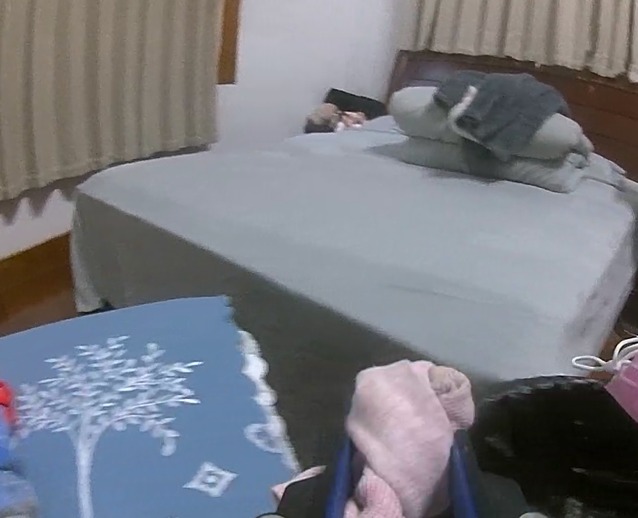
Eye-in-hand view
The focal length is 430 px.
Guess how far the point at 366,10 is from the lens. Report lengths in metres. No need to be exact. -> About 2.80 metres.
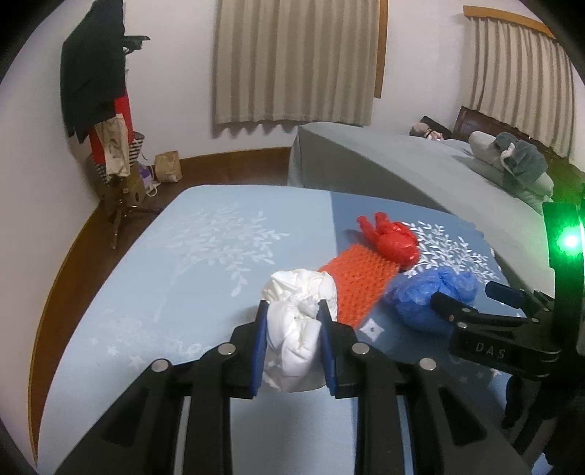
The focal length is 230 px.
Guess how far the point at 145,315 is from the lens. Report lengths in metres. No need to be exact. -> About 0.17 metres.
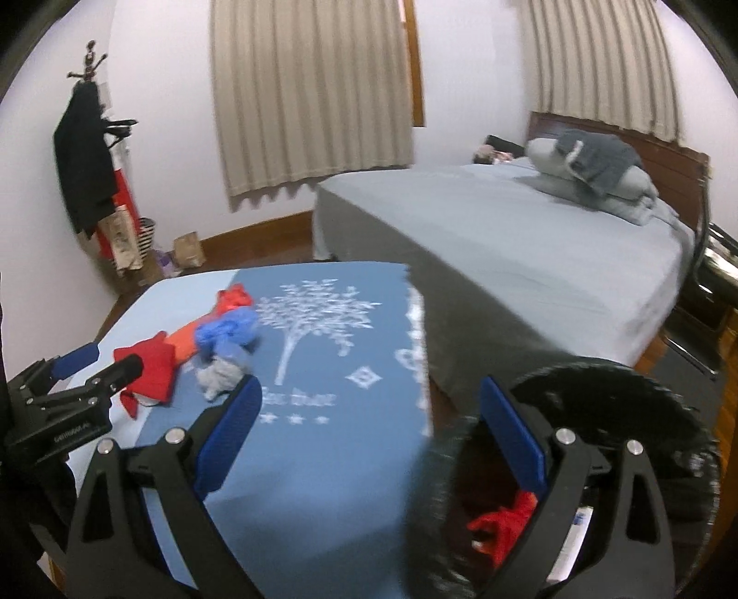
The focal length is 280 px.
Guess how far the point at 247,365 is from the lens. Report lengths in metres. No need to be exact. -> About 0.29 metres.
